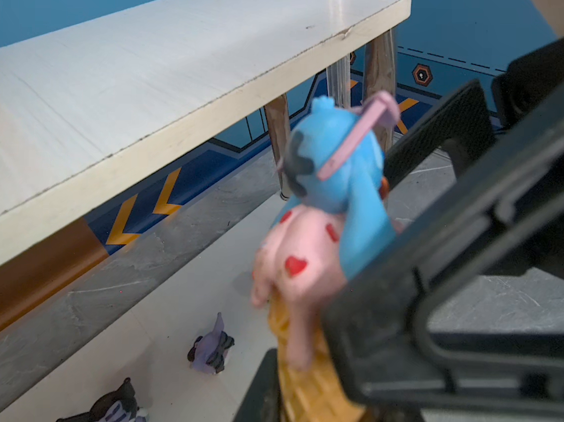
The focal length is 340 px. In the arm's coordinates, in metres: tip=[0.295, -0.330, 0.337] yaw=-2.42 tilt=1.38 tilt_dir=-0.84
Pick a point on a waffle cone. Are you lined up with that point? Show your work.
Waffle cone: pixel (320, 417)
Spot straight below the gripper: (330, 364)
Error right in the picture: about -0.001 m
Error up in the picture: about -0.021 m
Picture right, in the arm's axes = (cos(yaw), sin(yaw)) = (cos(-2.42), sin(-2.42)) = (-0.751, -0.661)
Picture up, in the arm's axes = (-sin(yaw), cos(yaw)) = (0.661, -0.751)
Move = error right * picture right + error up * picture up = -0.001 * (-0.751, -0.661) + (-0.021) * (0.661, -0.751) = (-0.013, 0.016) m
Goal = tip + move = (0.295, -0.330) + (-0.013, 0.016) = (0.282, -0.314) m
Length of the move = sqrt((-0.013)^2 + 0.016^2) = 0.021 m
Lined up (within 0.02 m)? 0.021 >= 0.02, so no
